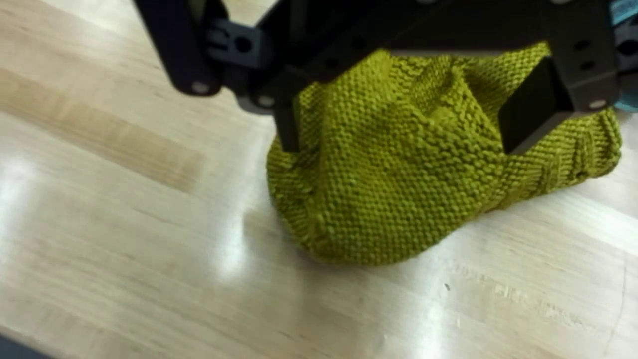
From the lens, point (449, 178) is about 163 millimetres away.
